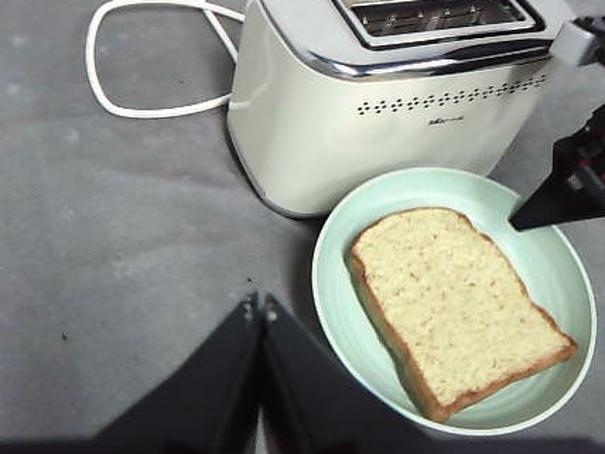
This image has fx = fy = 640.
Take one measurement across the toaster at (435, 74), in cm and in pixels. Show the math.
Actual span ≈ 24.9 cm
Opposite edges: (233, 84), (551, 69)
Span in pixels = √((551 − 233)² + (84 − 69)²) = 318 px
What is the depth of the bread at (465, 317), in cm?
47.4
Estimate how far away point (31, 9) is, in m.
0.68
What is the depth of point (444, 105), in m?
0.47
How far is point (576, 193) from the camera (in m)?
0.43
